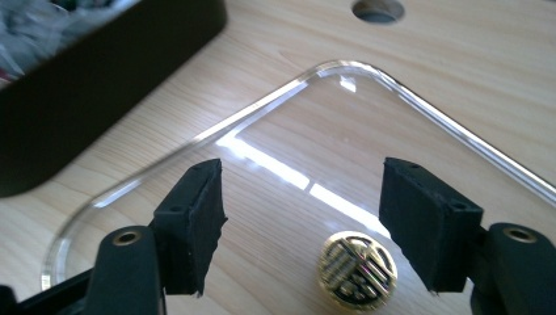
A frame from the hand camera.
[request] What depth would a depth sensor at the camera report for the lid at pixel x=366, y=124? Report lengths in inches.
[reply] 7.9
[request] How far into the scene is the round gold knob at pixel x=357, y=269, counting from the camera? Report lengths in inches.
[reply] 4.9
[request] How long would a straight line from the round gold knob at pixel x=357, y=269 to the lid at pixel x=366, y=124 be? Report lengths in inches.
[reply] 4.3
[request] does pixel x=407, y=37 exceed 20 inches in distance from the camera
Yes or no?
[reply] no
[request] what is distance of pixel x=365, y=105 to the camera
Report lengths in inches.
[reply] 8.2
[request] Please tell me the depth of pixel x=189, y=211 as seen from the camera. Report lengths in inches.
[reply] 2.7
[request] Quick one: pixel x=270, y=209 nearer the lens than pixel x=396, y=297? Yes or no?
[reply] no
